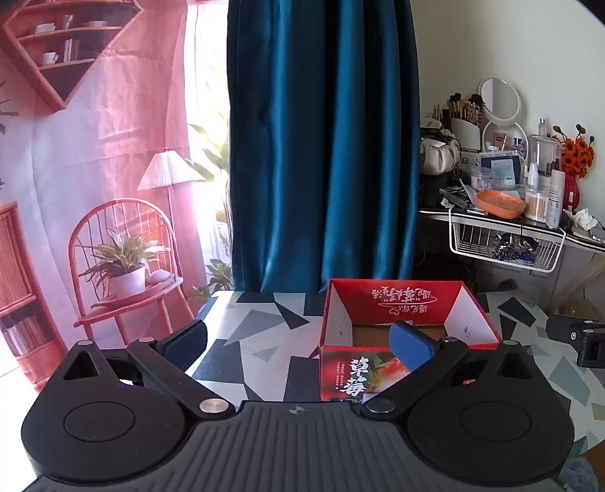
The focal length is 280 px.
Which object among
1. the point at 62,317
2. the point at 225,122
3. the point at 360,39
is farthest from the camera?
the point at 225,122

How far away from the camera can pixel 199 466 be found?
40 millimetres

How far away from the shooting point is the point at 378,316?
23.95 inches

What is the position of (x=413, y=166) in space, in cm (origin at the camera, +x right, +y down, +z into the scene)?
(29.8, -22.7, 65.6)

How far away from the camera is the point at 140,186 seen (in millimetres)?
822

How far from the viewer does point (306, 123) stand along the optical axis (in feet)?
1.809

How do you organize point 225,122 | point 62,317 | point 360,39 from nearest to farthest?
1. point 360,39
2. point 62,317
3. point 225,122

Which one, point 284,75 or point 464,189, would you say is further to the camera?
point 464,189

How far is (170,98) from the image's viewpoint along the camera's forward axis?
2.674 ft

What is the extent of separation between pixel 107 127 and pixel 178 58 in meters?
0.369

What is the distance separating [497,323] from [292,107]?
71.6cm

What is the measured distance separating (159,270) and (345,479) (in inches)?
40.77

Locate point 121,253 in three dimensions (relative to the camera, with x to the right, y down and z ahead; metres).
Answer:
(-0.583, -0.008, 0.814)

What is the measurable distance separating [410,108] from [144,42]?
89.2 cm

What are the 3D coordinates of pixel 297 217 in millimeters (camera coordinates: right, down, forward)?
(1, -90, 670)

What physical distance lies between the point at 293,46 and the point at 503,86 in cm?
91.2

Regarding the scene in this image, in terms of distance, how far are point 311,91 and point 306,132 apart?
0.297 ft

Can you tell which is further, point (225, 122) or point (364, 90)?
point (225, 122)

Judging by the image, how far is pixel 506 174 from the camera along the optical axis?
734 mm

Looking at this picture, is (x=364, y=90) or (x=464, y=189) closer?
(x=364, y=90)

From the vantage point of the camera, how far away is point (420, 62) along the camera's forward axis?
88.4 centimetres

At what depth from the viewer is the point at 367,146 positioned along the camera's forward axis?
0.648 metres

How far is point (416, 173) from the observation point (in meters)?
0.658
